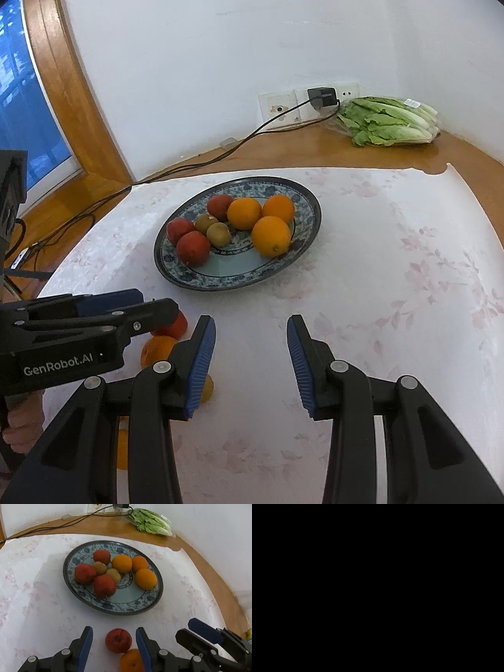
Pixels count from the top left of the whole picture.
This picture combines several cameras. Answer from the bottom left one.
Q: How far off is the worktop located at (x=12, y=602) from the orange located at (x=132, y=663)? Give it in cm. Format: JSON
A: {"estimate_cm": 18.6}
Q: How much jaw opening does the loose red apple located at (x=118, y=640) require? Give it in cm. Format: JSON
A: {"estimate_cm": 3.0}
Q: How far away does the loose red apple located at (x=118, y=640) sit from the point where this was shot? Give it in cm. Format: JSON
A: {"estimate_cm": 12.0}
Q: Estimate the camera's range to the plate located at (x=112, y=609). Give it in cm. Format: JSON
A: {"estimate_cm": 15.6}
